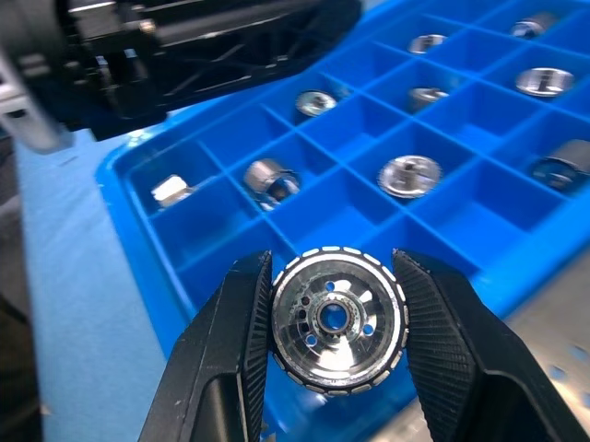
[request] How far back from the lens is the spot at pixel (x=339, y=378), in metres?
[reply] Close to 0.083 metres.
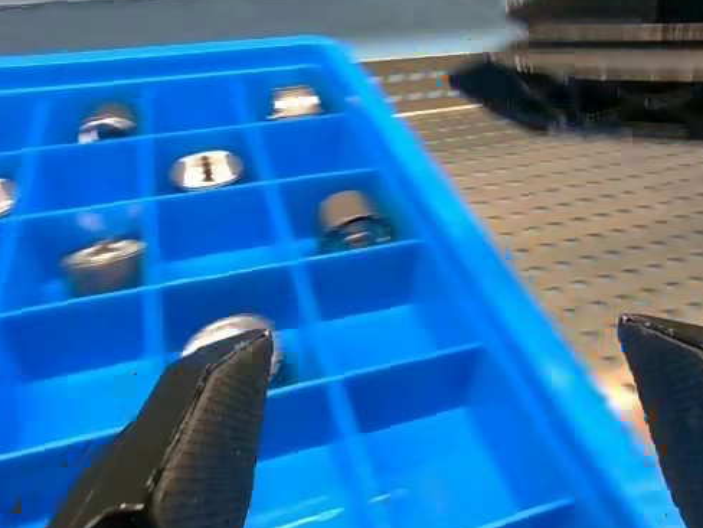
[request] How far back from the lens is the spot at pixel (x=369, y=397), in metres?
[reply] Close to 0.185 metres.
